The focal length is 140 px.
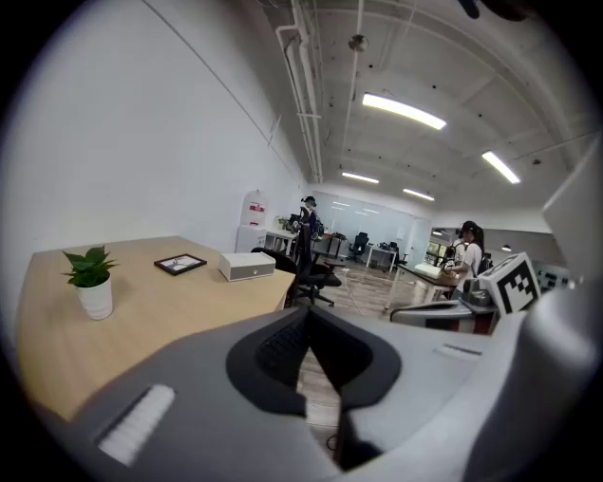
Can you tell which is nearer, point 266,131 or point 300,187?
point 266,131

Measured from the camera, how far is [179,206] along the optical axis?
2.933 feet

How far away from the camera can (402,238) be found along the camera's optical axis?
476.0 cm

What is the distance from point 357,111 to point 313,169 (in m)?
1.98

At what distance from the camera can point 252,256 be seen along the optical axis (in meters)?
0.72

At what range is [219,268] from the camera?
0.61m

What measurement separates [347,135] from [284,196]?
2.59 m

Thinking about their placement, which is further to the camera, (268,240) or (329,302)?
(268,240)

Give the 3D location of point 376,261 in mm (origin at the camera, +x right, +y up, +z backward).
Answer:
(2709, -747, -4783)

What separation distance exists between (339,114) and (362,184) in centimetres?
275.1

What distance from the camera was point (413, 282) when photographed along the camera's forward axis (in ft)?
11.72

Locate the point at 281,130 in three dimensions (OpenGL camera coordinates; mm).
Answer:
(-355, 1940, -2113)

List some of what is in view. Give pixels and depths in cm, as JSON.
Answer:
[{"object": "box", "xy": [248, 267], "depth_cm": 60.6}]

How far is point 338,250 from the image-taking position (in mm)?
4941

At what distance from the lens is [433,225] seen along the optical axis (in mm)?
4458

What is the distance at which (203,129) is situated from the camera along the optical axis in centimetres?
83.9

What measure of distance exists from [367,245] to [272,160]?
4085mm

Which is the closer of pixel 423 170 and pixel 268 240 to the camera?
pixel 268 240
